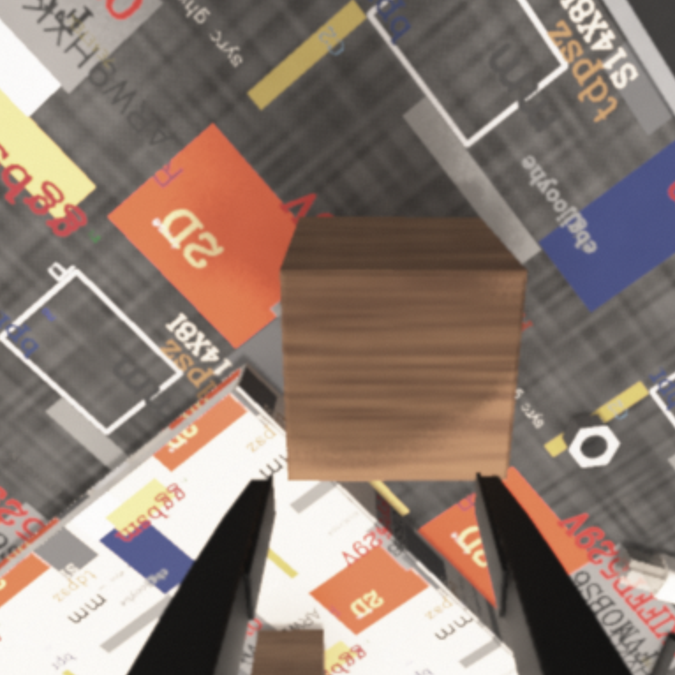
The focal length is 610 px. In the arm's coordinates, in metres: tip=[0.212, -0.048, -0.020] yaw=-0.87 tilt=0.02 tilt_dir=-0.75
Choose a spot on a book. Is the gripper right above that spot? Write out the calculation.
Book: at (323, 571)
Spot straight below the gripper: (370, 418)
Offset right in the image ≈ -0.018 m
Offset up in the image ≈ -0.088 m
Image right, in the arm's axes = (cos(yaw), sin(yaw)) = (cos(-0.87), sin(-0.87)) = (0.645, -0.764)
Image up, in the arm's axes = (-sin(yaw), cos(yaw)) = (0.764, 0.645)
Move = offset right × image right + offset up × image up = -0.018 × (0.645, -0.764) + (-0.088) × (0.764, 0.645) = (-0.079, -0.043) m
New position = tip + move = (0.212, -0.048) + (-0.079, -0.043) = (0.133, -0.091) m
Distance to move = √((-0.079)² + (-0.043)²) = 0.090 m
Lined up (within 0.02 m)? 0.090 ≥ 0.02, so no
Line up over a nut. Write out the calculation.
Nut: at (593, 450)
Spot straight below the gripper: (370, 418)
Offset right in the image ≈ 0.083 m
Offset up in the image ≈ -0.050 m
Image right, in the arm's axes = (cos(yaw), sin(yaw)) = (cos(-0.87), sin(-0.87)) = (0.645, -0.764)
Image up, in the arm's axes = (-sin(yaw), cos(yaw)) = (0.764, 0.645)
Move = offset right × image right + offset up × image up = 0.083 × (0.645, -0.764) + (-0.050) × (0.764, 0.645) = (0.015, -0.096) m
New position = tip + move = (0.212, -0.048) + (0.015, -0.096) = (0.227, -0.144) m
Distance to move = √(0.015² + (-0.096)²) = 0.097 m
Lined up before the move (within 0.02 m)? 0.097 ≥ 0.02, so no
